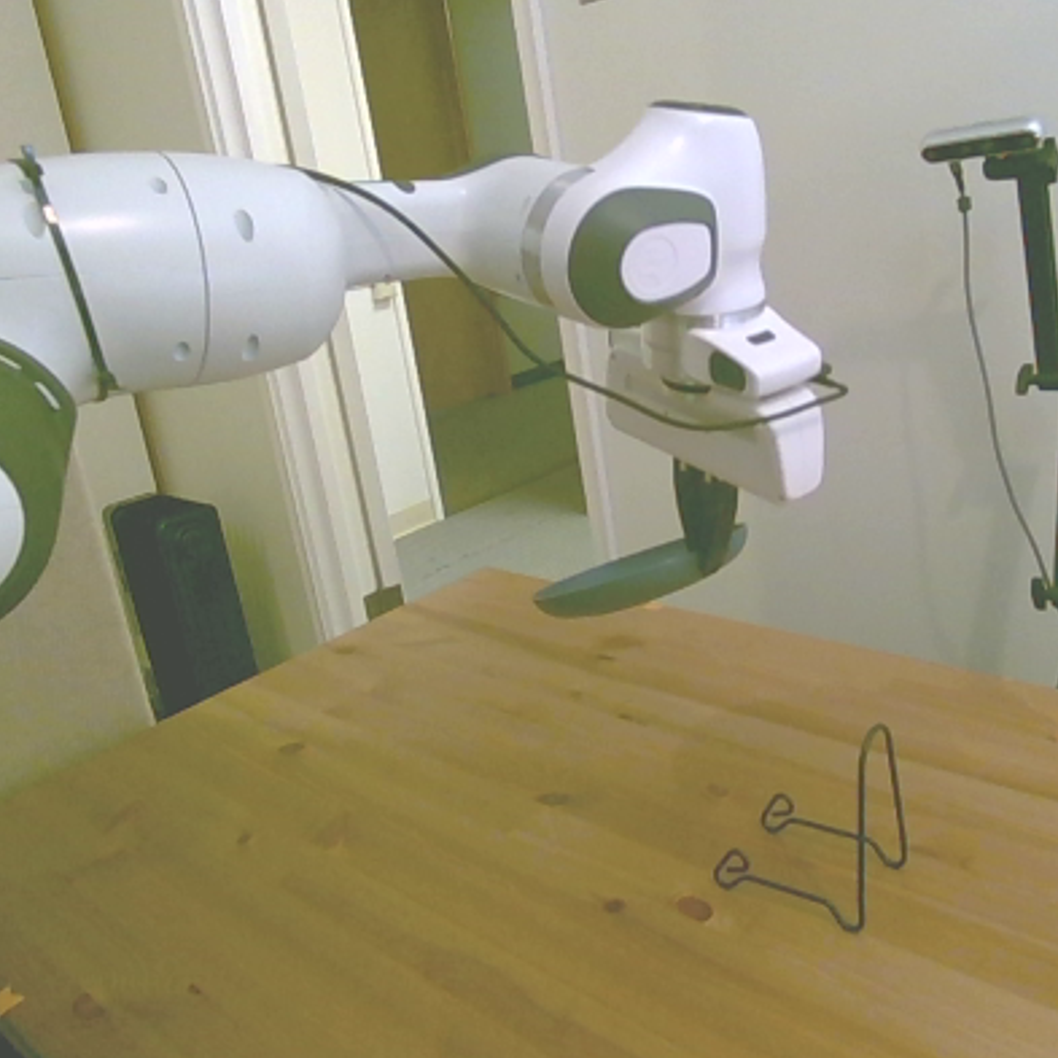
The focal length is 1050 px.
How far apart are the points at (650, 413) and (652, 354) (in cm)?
7.9
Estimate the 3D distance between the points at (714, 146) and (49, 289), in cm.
38.1
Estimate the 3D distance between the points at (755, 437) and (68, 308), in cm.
42.3
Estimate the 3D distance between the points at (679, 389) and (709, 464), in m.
0.061
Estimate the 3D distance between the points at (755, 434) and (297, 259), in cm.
33.7
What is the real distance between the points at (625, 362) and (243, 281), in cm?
37.2
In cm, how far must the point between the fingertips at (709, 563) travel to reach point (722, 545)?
2.6
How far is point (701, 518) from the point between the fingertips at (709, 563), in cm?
4.9
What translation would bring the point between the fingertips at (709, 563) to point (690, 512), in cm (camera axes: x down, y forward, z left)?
-4.1, -2.1, 1.6
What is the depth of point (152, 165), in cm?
45.6
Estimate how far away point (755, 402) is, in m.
0.684
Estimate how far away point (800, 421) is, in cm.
69.0
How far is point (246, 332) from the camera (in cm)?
47.5
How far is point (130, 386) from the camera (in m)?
0.467
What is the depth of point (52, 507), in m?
0.389
